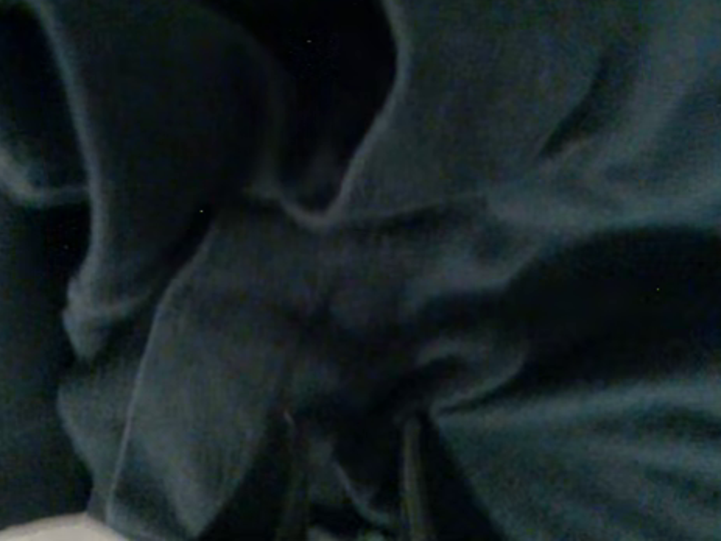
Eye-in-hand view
In the photo, the black garment located at (452, 315) is found to the right of the gripper.
Relative to the camera, the black garment located at (452, 315) sits at a depth of five inches.
